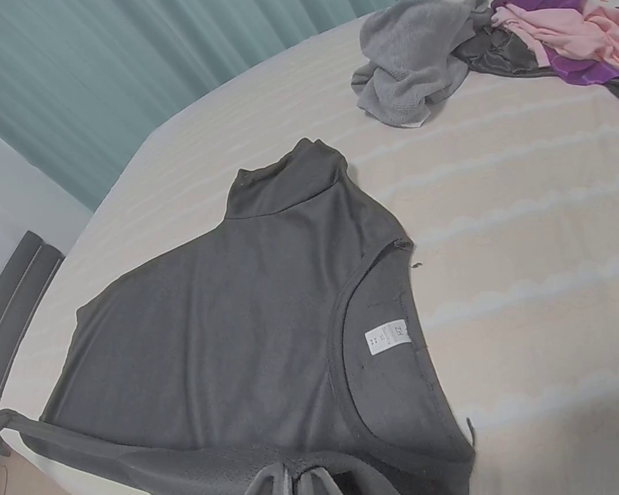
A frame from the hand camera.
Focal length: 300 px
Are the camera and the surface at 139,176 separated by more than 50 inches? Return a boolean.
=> False
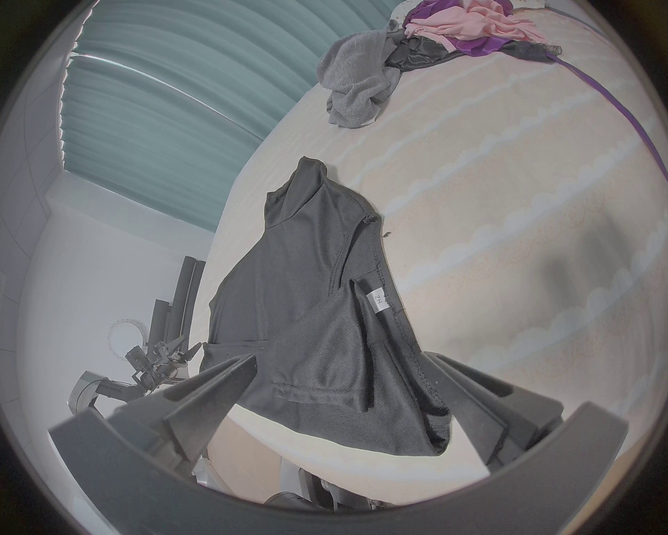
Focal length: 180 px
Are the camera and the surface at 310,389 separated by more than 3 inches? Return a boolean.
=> True
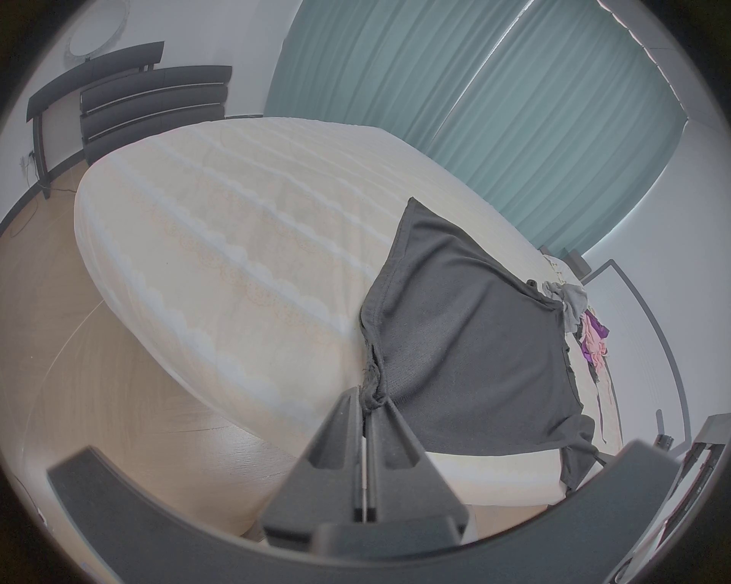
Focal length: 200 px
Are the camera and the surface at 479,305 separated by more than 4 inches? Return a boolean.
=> True
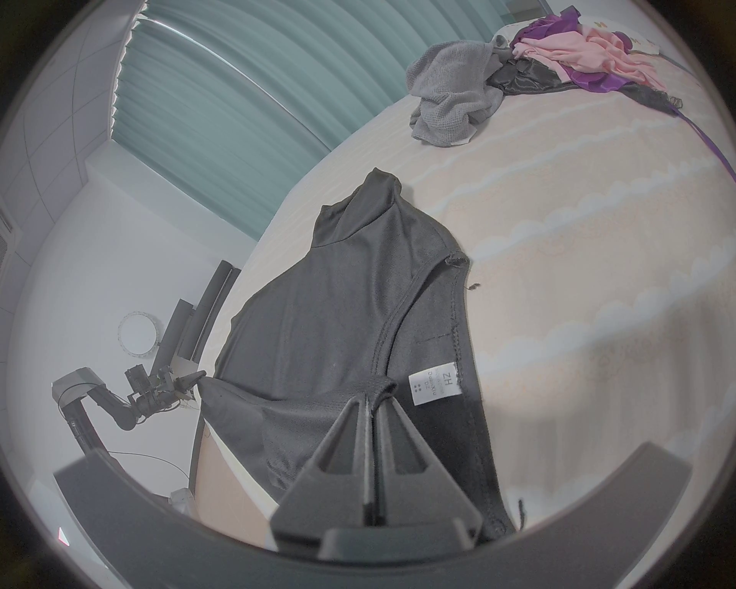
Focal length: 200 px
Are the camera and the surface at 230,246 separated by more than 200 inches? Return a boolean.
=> False
